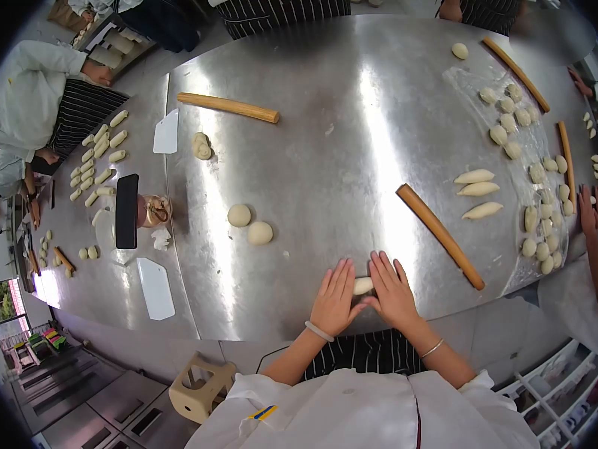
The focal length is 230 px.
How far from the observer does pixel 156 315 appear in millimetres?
530

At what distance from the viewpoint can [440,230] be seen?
39.1 cm

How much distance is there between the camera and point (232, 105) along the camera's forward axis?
442 millimetres

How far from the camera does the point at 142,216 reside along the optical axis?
41.8 centimetres

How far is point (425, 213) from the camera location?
395 millimetres

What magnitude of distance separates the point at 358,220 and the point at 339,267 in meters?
0.100

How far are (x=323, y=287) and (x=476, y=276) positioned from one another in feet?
1.133

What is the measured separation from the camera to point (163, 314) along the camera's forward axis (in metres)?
0.525

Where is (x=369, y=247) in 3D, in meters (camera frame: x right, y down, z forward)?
(0.139, 0.045, 0.435)

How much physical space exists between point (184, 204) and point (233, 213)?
0.151 m

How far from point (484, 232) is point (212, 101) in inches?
27.17

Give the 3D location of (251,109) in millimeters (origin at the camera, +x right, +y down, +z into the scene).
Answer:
(-101, -243, 435)

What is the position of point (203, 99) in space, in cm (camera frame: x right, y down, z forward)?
(-23.1, -29.8, 45.2)

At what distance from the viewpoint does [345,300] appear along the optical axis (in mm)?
409

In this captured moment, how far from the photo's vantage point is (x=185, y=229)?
50.5 centimetres

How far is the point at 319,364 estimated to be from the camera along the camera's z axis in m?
0.466
